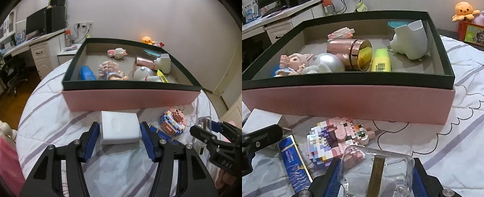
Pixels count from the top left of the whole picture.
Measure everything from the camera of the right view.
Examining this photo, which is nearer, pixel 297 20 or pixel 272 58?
pixel 272 58

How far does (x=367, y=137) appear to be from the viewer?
0.481 ft

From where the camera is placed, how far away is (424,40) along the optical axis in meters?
0.224

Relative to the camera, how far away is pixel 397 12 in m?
0.298

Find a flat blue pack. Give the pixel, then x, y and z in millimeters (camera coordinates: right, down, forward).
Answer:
(294,168), at (-63, 60, 132)

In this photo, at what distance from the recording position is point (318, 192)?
2.91 inches

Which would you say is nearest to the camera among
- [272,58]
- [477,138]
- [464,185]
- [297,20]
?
[464,185]

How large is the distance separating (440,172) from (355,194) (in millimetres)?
77

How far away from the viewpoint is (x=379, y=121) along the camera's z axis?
17.2 centimetres

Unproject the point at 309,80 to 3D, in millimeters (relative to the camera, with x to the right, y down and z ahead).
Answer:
(-51, -18, 156)

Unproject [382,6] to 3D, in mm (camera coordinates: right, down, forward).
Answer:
(147, -763, 1225)

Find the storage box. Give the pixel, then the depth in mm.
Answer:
[346, 103], 166 mm

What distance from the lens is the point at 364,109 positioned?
16.7cm

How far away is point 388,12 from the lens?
30.2cm

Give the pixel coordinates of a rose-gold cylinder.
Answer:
(351,51)

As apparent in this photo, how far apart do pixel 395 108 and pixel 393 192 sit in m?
0.084

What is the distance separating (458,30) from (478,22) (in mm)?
200

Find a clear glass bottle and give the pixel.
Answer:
(378, 179)

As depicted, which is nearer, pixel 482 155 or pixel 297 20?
pixel 482 155

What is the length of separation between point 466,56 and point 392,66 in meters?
0.136

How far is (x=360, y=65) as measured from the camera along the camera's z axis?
0.220m
